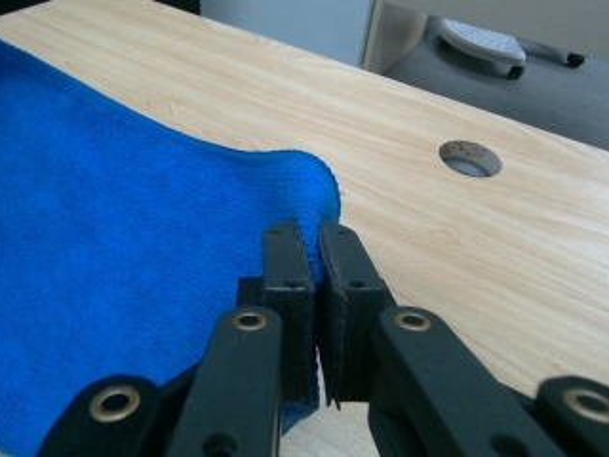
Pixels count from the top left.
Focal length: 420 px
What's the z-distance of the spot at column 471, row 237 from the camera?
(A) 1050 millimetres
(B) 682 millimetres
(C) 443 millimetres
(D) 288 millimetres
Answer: D
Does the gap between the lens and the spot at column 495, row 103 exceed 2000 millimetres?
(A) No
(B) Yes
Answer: A
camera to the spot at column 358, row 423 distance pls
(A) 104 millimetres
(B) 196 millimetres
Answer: B
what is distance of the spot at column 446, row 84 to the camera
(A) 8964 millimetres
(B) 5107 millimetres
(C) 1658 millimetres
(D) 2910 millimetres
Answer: C
